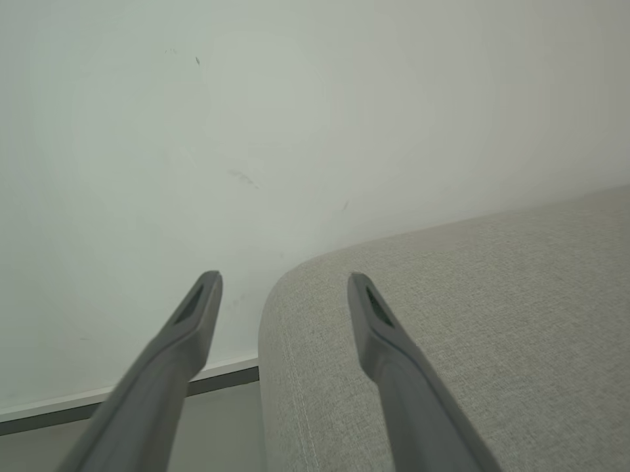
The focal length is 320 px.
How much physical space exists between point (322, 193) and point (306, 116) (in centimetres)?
12.1

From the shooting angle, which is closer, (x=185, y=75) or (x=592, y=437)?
(x=592, y=437)

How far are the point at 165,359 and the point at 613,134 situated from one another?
81.4 cm

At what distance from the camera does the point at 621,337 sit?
211 millimetres

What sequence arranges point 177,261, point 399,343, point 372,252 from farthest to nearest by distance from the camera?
point 177,261
point 372,252
point 399,343

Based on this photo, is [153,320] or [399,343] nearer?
[399,343]

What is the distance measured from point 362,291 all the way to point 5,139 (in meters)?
0.559

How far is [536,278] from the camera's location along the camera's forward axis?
280 mm

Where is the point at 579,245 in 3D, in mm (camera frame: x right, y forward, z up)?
(248, 313, -9)

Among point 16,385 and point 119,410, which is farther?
point 16,385

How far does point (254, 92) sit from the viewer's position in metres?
0.461

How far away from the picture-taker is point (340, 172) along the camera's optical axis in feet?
1.747

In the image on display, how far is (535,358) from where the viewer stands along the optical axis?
0.210 m

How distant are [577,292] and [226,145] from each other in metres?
0.443

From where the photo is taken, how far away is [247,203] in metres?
0.516

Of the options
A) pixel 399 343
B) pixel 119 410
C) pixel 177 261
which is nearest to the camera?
pixel 119 410

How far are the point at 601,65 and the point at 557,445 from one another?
647 mm

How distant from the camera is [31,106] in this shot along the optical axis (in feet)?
1.309

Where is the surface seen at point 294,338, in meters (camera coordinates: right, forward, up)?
(-0.021, 0.302, -0.100)

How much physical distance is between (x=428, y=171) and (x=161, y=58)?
44.1 cm

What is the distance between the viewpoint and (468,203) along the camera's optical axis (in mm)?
609

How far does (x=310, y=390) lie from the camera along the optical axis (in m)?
0.243

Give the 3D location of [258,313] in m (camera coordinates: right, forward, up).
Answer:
(-0.111, 0.601, -0.151)
